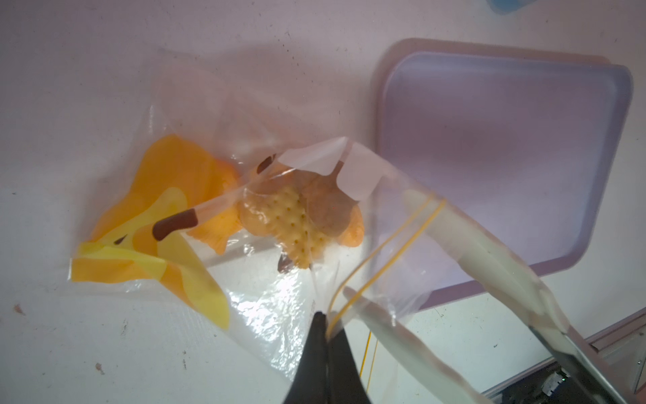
| direct distance the crinkled resealable bag located at column 258, row 308–the lavender tray located at column 507, row 157 | 281 mm |
| direct distance point column 268, row 219–point column 315, row 95 | 92 mm |
| direct distance point column 350, row 103–point column 108, row 304 | 223 mm |
| direct distance point column 289, row 249–point column 284, row 230 | 11 mm |
| camera depth of the crinkled resealable bag located at column 258, row 308 | 192 mm |
